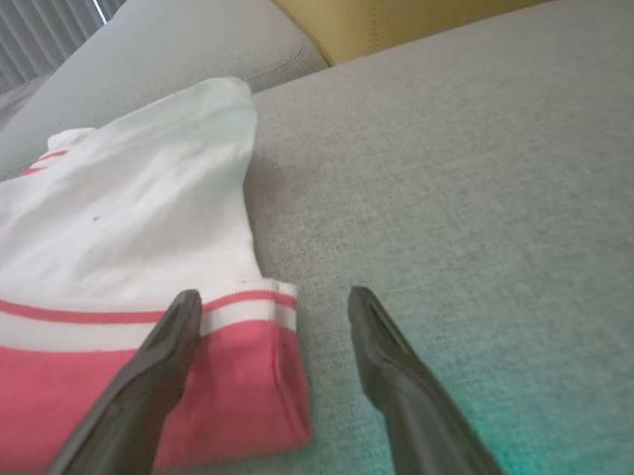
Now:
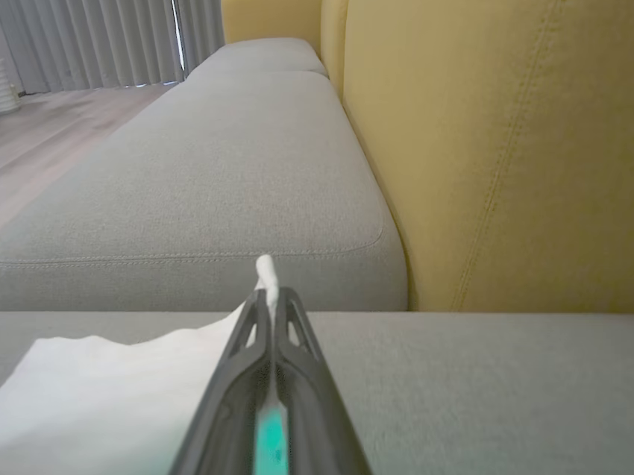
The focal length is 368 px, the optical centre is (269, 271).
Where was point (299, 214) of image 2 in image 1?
[223, 55]
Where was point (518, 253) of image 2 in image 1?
[403, 2]
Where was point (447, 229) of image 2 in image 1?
[346, 13]
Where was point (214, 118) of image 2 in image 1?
[137, 28]
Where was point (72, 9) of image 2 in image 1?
out of view
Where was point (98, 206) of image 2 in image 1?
[51, 112]
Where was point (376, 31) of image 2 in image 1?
out of view
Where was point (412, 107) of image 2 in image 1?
out of view
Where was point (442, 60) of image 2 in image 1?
out of view
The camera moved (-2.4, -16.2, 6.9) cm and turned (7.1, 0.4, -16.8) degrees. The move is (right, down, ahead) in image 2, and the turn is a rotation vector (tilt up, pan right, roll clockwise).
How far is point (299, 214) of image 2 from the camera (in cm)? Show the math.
In image 1: (223, 55)
Lens distortion: small
Without the rotation = (223, 55) rotated by (-7.1, -0.4, 16.8) degrees = (277, 108)
Parallax in y = 108 − 214 = -106 px
Pixels from centre = 108 − 271 = -163 px
Depth = (focal length × move down − pixels from centre × move ahead) ÷ parallax = (368 × (-16.2) − (-163) × 6.9) ÷ (-106) = (-5961.6 − (-1124.7)) ÷ (-106) = -4836.9 ÷ (-106) = 45.6 cm
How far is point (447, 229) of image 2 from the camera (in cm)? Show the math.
In image 1: (346, 13)
Lens distortion: small
Without the rotation = (346, 13) rotated by (-7.1, -0.4, 16.8) degrees = (398, 105)
Parallax in y = 105 − 229 = -124 px
Pixels from centre = 105 − 271 = -166 px
Depth = (focal length × move down − pixels from centre × move ahead) ÷ parallax = (368 × (-16.2) − (-166) × 6.9) ÷ (-124) = (-5961.6 − (-1145.4)) ÷ (-124) = -4816.2 ÷ (-124) = 38.8 cm
